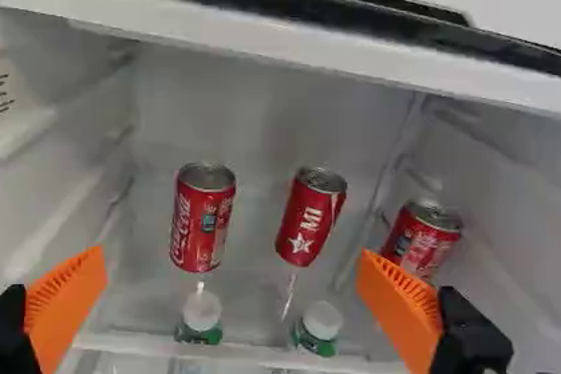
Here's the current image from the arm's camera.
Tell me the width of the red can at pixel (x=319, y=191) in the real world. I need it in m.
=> Edge to edge, the red can at pixel (x=319, y=191) spans 0.051 m.
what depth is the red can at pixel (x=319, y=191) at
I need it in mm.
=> Seen from the camera, the red can at pixel (x=319, y=191) lies at a depth of 320 mm.
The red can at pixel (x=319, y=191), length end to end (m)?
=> Tip to tip, the red can at pixel (x=319, y=191) measures about 0.109 m.
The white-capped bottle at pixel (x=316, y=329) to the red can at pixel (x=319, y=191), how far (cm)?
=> The vector from the white-capped bottle at pixel (x=316, y=329) to the red can at pixel (x=319, y=191) has a length of 15.2 cm.
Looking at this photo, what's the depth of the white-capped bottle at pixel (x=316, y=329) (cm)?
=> From the lens, the white-capped bottle at pixel (x=316, y=329) is about 34.5 cm away.
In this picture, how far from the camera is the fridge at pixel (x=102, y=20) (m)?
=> The range from the camera to the fridge at pixel (x=102, y=20) is 0.143 m.
